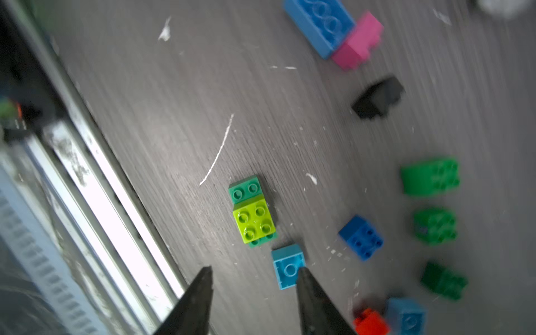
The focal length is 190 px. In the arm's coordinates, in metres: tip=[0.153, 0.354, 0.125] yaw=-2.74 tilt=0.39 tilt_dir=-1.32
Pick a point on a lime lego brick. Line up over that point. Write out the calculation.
Lime lego brick: pixel (252, 215)
Where the gripper would land: (254, 221)
Offset right in the picture ~ -0.002 m
Offset up in the picture ~ 0.006 m
Picture right, in the arm's axes = (cos(yaw), sin(yaw)) = (cos(-2.74), sin(-2.74)) = (-0.920, -0.391)
Picture up, in the arm's axes = (-sin(yaw), cos(yaw)) = (0.391, -0.920)
Move = offset right * picture right + offset up * picture up = -0.002 * (-0.920, -0.391) + 0.006 * (0.391, -0.920) = (0.004, -0.005) m
Goal = tip + move = (0.153, 0.354) + (0.004, -0.005) = (0.157, 0.349) m
Distance to move = sqrt(0.004**2 + (-0.005)**2) = 0.006 m
Lined up already (within 0.02 m)? 0.006 < 0.02, so yes
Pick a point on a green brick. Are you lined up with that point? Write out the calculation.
Green brick: pixel (428, 178)
Where the gripper would land: (254, 221)
Offset right in the picture ~ 0.187 m
Offset up in the picture ~ 0.034 m
Picture right, in the arm's axes = (cos(yaw), sin(yaw)) = (cos(-2.74), sin(-2.74)) = (-0.920, -0.391)
Picture up, in the arm's axes = (-sin(yaw), cos(yaw)) = (0.391, -0.920)
Move = offset right * picture right + offset up * picture up = 0.187 * (-0.920, -0.391) + 0.034 * (0.391, -0.920) = (-0.159, -0.104) m
Goal = tip + move = (0.153, 0.354) + (-0.159, -0.104) = (-0.006, 0.250) m
Distance to move = sqrt((-0.159)**2 + (-0.104)**2) = 0.190 m
Lined up (within 0.02 m)? 0.190 >= 0.02, so no
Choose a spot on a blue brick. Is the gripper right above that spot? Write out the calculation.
Blue brick: pixel (358, 233)
Where the gripper would land: (254, 221)
Offset right in the picture ~ 0.113 m
Offset up in the picture ~ -0.021 m
Picture right, in the arm's axes = (cos(yaw), sin(yaw)) = (cos(-2.74), sin(-2.74)) = (-0.920, -0.391)
Picture up, in the arm's axes = (-sin(yaw), cos(yaw)) = (0.391, -0.920)
Move = offset right * picture right + offset up * picture up = 0.113 * (-0.920, -0.391) + (-0.021) * (0.391, -0.920) = (-0.112, -0.025) m
Goal = tip + move = (0.153, 0.354) + (-0.112, -0.025) = (0.041, 0.329) m
Distance to move = sqrt((-0.112)**2 + (-0.025)**2) = 0.115 m
Lined up (within 0.02 m)? 0.115 >= 0.02, so no
